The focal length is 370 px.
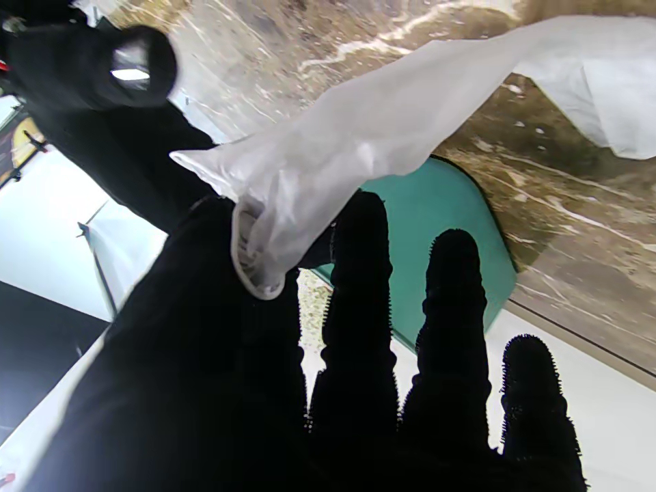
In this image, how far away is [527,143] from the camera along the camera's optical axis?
0.780 ft

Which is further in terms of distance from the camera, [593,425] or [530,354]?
[593,425]

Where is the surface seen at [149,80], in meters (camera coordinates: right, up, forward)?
(-0.065, 0.061, 0.139)

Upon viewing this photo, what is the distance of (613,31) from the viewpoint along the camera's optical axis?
0.457 ft

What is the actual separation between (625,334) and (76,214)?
9.528ft

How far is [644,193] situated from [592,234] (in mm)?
69

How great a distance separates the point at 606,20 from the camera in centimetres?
14.4

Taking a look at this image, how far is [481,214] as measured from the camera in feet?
1.088

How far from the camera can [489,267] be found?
37.6 cm

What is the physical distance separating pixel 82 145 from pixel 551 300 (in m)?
0.461

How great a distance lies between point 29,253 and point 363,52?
3159mm

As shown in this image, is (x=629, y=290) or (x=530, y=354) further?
(x=629, y=290)

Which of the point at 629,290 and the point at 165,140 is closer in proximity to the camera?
the point at 165,140

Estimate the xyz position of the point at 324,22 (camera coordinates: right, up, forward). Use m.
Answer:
(-0.003, 0.163, 0.275)

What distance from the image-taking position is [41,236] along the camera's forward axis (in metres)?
2.550

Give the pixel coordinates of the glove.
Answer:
(439, 115)

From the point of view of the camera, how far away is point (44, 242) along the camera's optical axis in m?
2.584

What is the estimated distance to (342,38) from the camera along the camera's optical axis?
10.86 inches
